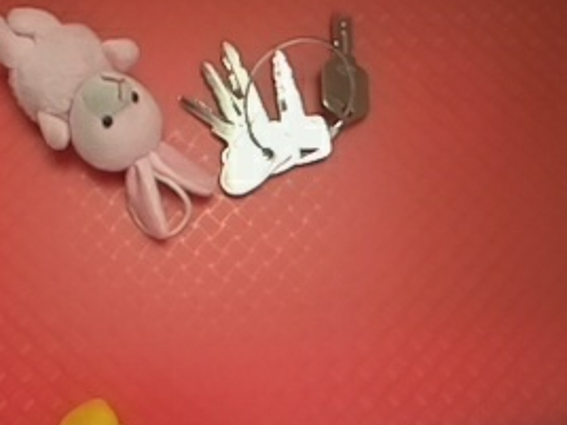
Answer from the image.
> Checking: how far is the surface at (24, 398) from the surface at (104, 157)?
About 103 mm.
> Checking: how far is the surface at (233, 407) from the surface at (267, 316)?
About 40 mm.
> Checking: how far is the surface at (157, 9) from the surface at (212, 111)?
About 52 mm.
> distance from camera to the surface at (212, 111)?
Depth: 306 mm.
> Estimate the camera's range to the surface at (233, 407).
It's about 279 mm away.
